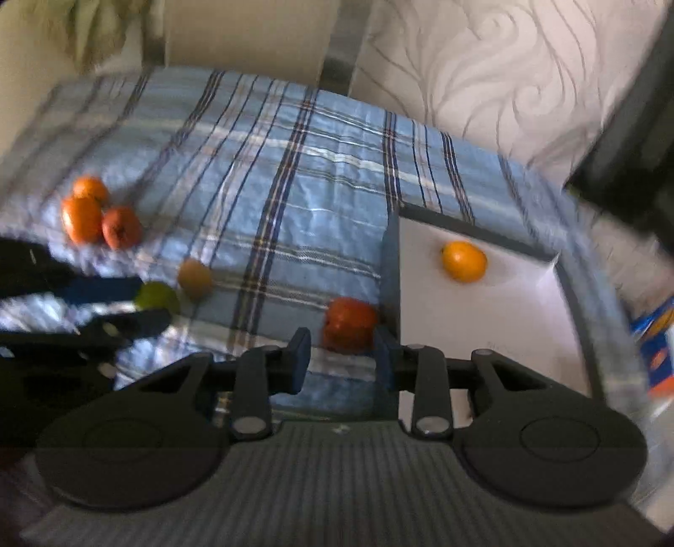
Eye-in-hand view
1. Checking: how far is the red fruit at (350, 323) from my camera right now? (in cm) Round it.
About 17cm.
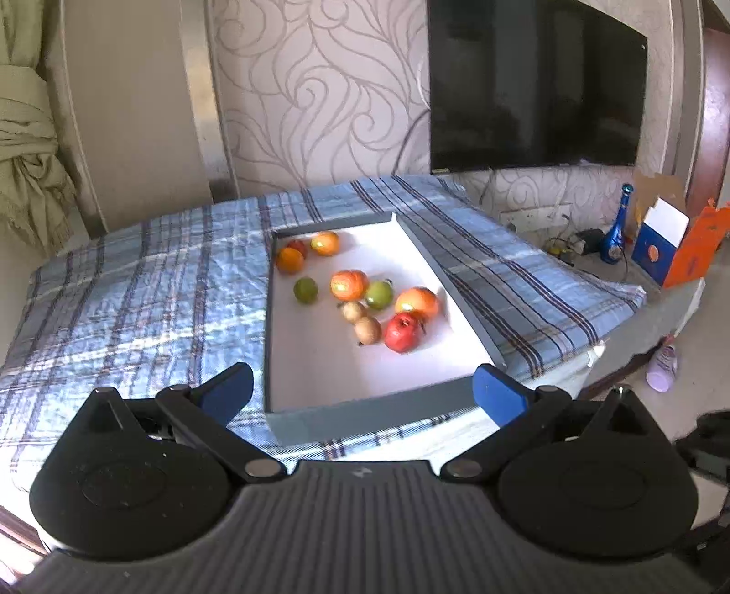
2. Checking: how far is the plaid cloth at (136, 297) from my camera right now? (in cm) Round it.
About 41cm.
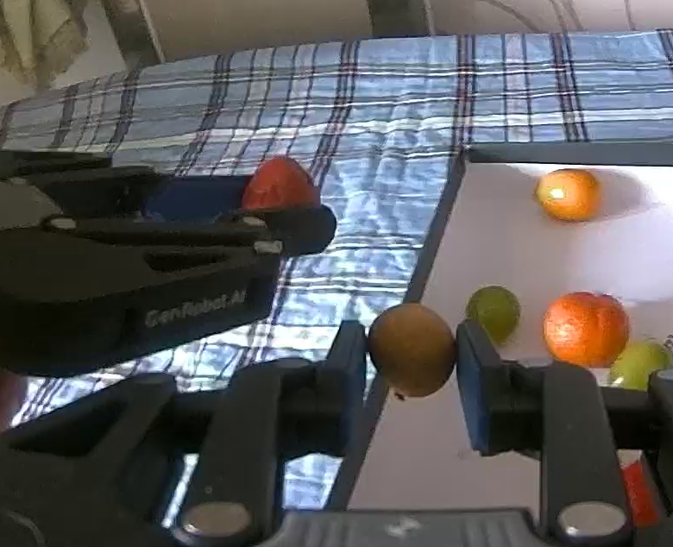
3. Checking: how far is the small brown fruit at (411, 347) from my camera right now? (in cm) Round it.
About 13cm.
